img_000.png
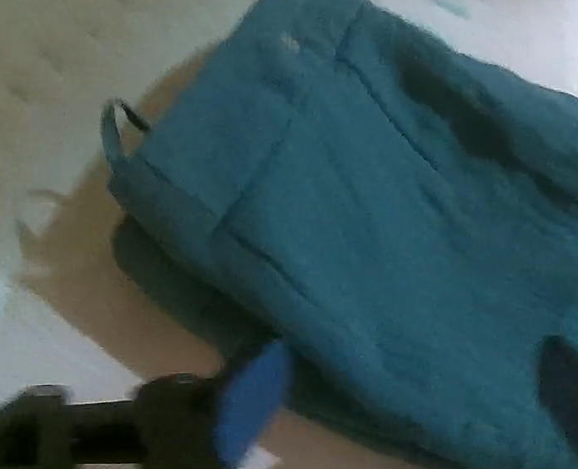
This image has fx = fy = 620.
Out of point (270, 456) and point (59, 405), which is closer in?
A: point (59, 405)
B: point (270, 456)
A
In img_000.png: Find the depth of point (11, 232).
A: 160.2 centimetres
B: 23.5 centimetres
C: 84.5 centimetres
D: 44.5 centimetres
B
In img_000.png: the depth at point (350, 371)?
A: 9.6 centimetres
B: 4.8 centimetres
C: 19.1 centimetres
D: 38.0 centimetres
C
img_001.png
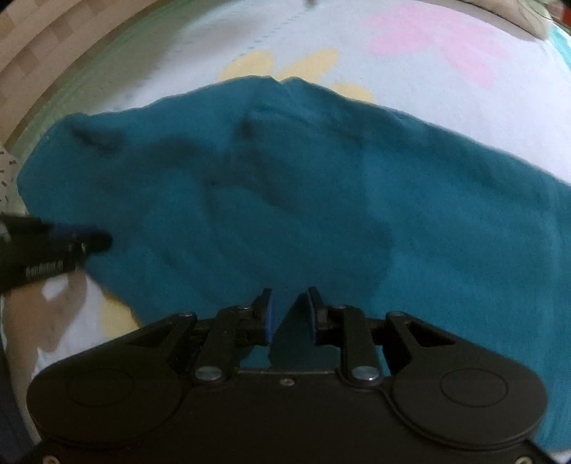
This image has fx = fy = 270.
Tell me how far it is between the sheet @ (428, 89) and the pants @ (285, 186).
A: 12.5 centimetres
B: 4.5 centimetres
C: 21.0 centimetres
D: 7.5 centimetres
C
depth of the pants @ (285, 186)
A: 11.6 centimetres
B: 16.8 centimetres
B
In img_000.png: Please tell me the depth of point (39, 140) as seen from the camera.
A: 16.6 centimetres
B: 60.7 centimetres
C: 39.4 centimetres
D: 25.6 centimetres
D
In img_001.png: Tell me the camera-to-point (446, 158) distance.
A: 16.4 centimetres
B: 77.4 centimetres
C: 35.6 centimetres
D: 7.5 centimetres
A
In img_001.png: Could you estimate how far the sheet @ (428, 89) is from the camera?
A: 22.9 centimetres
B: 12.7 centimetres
A
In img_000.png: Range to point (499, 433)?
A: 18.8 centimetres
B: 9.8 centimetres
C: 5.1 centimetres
A
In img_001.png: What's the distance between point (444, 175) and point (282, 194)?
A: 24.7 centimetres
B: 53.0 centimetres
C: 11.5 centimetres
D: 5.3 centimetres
C
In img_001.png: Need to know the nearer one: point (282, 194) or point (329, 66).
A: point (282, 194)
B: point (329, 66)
A
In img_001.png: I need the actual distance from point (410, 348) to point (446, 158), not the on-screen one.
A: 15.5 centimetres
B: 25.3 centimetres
A
